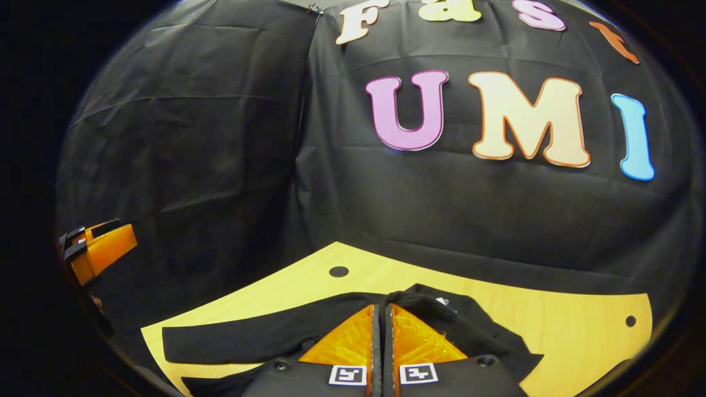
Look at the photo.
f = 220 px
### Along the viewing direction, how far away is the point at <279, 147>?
Roughly 89.8 cm

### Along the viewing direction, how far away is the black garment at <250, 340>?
Roughly 29.3 cm

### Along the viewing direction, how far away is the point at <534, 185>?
Roughly 46.6 cm

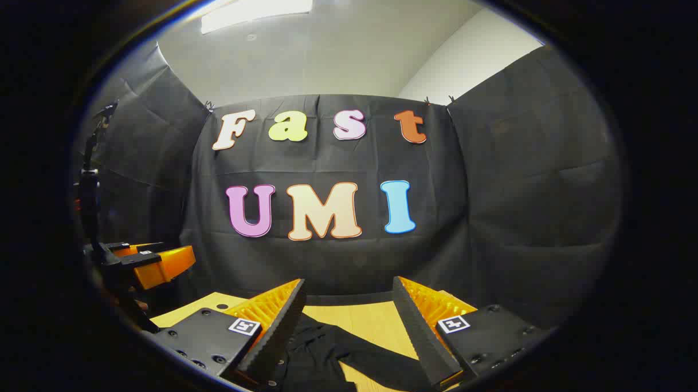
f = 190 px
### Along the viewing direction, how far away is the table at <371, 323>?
Roughly 49.1 cm

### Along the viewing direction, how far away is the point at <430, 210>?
Roughly 93.2 cm

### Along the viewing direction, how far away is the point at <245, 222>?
Roughly 86.9 cm

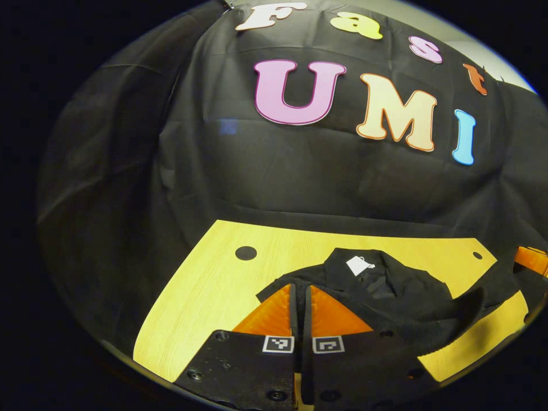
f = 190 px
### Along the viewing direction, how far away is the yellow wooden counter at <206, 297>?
Roughly 27.7 cm

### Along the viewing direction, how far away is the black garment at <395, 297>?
Roughly 25.7 cm

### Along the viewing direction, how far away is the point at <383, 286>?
Roughly 28.6 cm

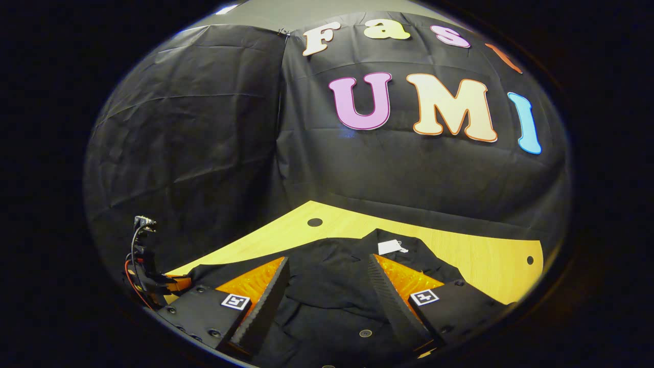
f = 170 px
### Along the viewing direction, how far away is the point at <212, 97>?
Roughly 50.7 cm

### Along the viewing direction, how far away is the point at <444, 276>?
Roughly 25.9 cm

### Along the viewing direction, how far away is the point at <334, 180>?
Roughly 83.8 cm

